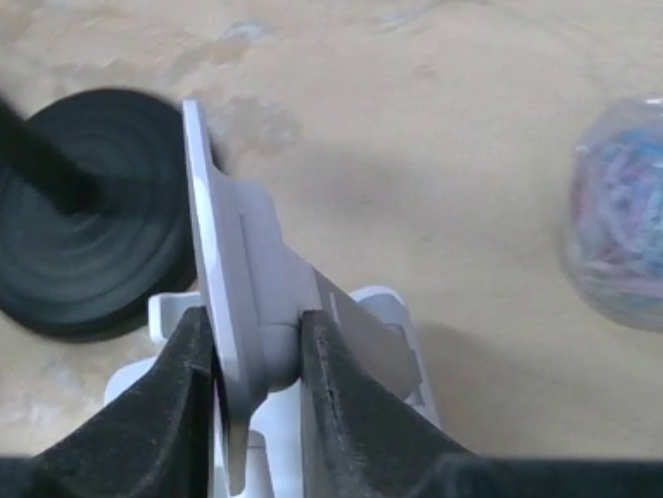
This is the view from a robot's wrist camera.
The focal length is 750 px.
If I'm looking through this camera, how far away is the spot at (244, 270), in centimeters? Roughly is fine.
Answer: About 14 centimeters.
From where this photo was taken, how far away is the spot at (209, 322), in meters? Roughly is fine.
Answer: About 0.13 meters.
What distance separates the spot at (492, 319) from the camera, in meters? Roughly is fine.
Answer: About 0.26 meters.
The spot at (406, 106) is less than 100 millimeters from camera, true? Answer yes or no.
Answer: No.
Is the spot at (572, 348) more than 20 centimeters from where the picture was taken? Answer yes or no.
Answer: Yes.
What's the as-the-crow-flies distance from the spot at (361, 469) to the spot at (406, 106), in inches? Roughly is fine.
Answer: About 10 inches.
